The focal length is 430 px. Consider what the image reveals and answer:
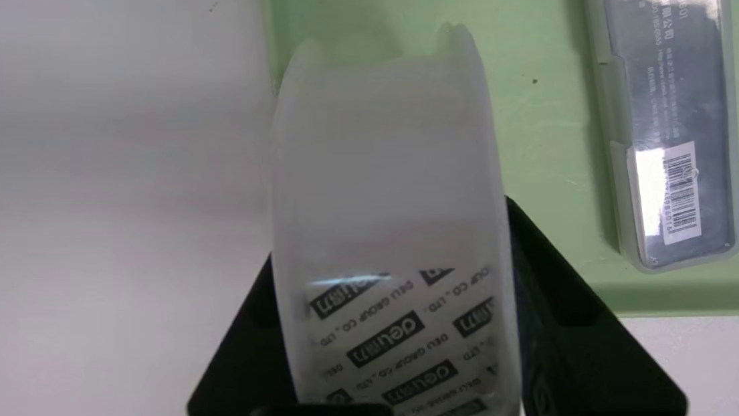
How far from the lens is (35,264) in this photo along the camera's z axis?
0.603 feet

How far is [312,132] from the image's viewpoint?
85 millimetres

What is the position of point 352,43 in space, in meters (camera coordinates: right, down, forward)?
(-0.006, -0.057, 0.149)

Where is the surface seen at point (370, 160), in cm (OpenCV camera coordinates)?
(0.0, -0.9, 8.1)

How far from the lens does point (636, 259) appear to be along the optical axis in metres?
0.153

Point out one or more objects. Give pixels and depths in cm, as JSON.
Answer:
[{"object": "grey case", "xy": [668, 115], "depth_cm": 13.6}, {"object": "white tape roll", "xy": [386, 223], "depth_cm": 7.8}]

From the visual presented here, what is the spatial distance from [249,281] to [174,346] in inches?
1.98

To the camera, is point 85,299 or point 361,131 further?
point 85,299

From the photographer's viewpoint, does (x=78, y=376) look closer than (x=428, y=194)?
No

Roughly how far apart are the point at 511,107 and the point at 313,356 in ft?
0.371

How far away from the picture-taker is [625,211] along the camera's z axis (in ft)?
0.492

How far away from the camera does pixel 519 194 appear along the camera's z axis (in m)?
0.161

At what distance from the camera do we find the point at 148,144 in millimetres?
165

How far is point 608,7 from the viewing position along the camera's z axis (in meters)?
0.128

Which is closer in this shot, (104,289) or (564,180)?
(564,180)

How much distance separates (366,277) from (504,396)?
0.037 m

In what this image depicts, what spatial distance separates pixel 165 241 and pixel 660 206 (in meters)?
0.186

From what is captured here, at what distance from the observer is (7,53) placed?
15.8cm
